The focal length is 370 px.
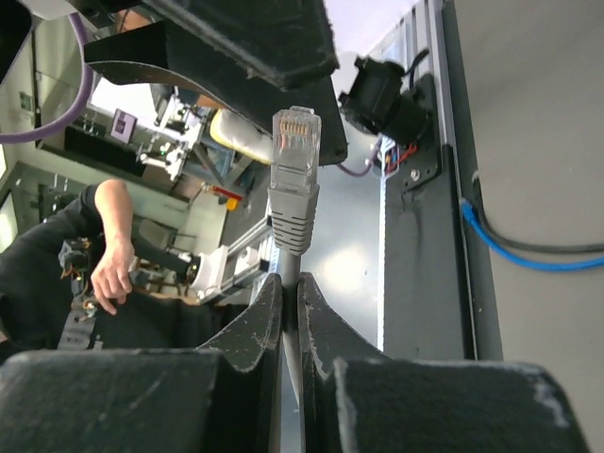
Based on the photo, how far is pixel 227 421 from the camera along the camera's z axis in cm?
3.5

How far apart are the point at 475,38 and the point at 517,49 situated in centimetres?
9.4

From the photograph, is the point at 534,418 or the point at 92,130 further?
the point at 92,130

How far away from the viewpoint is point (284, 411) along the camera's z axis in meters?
0.077

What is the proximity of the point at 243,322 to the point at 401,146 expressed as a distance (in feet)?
1.704

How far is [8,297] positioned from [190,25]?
99.5 cm

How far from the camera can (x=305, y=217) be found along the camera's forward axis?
0.105 meters

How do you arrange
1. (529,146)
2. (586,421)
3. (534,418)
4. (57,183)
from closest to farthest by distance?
1. (534,418)
2. (586,421)
3. (529,146)
4. (57,183)

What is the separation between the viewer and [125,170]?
490.2 centimetres

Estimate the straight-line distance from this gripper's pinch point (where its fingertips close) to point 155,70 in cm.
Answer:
10.4

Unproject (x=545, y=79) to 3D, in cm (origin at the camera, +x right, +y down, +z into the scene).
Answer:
(26.6, -16.4, 39.9)

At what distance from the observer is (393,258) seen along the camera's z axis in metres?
0.514

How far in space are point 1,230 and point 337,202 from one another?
5.266 metres

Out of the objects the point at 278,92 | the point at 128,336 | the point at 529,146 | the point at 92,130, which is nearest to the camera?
the point at 278,92

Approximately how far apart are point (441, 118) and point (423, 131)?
29mm

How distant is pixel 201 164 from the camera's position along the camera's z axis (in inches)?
128.88

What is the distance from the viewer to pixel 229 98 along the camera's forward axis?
0.455ft

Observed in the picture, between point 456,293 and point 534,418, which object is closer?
point 534,418

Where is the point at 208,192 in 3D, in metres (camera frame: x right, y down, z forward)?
(-1.228, -0.480, 4.843)

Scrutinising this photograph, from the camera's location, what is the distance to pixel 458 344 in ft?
1.257

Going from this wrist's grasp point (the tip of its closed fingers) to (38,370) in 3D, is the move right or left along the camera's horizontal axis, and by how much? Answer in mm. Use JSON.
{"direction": "left", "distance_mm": 20}

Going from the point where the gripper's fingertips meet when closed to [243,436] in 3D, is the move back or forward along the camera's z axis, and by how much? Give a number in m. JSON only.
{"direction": "back", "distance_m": 0.105}

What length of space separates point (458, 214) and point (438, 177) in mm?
64

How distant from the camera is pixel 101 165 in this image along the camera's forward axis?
15.752 ft

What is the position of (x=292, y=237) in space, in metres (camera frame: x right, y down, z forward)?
(-0.003, 0.002, 0.111)

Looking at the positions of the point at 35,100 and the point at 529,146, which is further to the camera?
the point at 35,100

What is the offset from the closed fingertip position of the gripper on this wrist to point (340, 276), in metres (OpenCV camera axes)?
(0.067, 0.057, 0.465)
